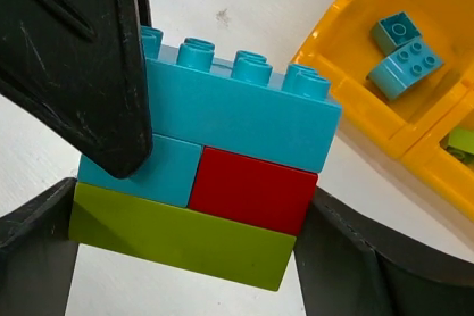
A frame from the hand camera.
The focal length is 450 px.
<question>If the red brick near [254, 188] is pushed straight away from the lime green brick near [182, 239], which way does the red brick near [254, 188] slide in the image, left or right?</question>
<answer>right</answer>
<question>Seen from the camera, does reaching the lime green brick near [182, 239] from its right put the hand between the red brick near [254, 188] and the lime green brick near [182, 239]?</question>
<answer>yes</answer>
